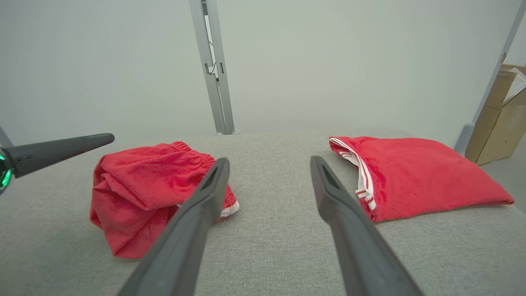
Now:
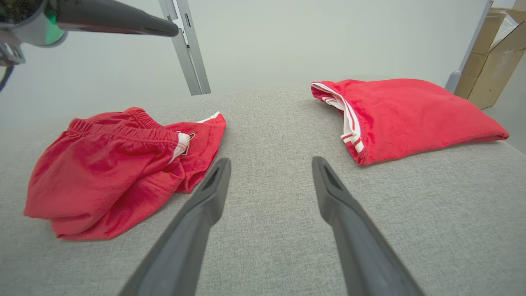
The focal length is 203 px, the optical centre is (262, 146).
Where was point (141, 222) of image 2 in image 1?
hidden
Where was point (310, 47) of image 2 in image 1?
[327, 95]
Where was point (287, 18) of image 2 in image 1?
[308, 70]
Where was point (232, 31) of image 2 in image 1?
[258, 78]
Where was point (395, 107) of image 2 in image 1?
[406, 168]
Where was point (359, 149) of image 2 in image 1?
[372, 207]
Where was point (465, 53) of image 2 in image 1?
[478, 107]
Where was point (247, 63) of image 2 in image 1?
[269, 105]
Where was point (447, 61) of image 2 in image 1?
[461, 114]
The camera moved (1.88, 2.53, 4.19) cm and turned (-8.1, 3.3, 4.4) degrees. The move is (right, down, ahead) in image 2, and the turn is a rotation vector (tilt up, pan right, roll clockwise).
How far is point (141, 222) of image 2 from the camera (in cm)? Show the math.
Same point in image 1: hidden, so can't triangulate
Estimated depth ≈ 19.8 cm
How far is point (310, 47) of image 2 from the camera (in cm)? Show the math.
Same point in image 1: (327, 95)
Lens distortion: small
With the camera's turn undone = (327, 95) rotated by (8.1, -3.3, -4.4) degrees = (312, 60)
Shift in y = 60 − 47 = 13 px
Pixels from centre = 60 − 146 = -86 px
Depth = (focal length × move down − pixels from centre × move ahead) / shift = (203 × 2.53 − (-86) × 4.19) / 13 = (513.59 − (-360.34)) / 13 = 873.93 / 13 = 67.2 cm
